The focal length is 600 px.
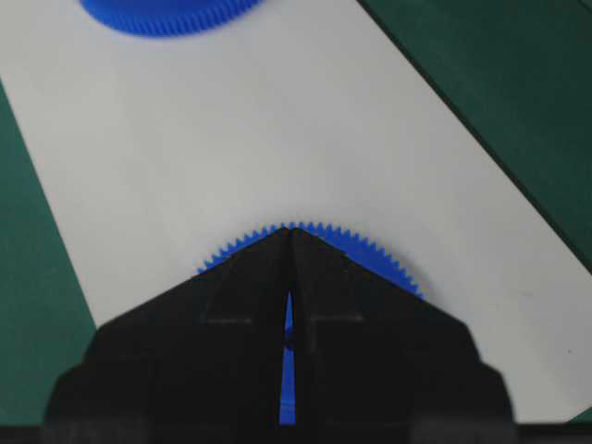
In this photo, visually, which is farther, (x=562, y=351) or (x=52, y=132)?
(x=52, y=132)

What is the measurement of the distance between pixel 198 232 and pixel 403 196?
0.369ft

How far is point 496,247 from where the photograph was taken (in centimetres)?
30.5

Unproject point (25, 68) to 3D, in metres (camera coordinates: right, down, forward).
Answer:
(-0.176, -0.107, 0.397)

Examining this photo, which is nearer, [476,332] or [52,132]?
[476,332]

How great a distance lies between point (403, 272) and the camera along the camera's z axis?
289mm

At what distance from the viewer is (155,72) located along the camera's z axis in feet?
1.250

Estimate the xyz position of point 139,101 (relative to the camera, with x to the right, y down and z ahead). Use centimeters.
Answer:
(-9.5, -8.0, 37.3)

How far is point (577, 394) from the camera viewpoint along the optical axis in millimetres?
270

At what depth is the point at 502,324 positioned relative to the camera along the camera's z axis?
28.7 cm

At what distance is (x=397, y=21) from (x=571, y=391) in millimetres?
241

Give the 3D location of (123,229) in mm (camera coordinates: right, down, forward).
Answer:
(-93, 0, 333)

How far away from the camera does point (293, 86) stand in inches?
14.32

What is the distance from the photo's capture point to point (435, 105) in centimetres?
34.7

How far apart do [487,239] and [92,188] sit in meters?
0.221

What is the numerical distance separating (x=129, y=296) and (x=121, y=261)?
0.022 meters

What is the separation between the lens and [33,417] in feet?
0.973

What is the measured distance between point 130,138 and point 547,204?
9.42 inches

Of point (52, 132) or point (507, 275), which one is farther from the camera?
point (52, 132)

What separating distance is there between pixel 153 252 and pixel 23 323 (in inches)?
3.06

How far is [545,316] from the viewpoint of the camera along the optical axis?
0.287 meters
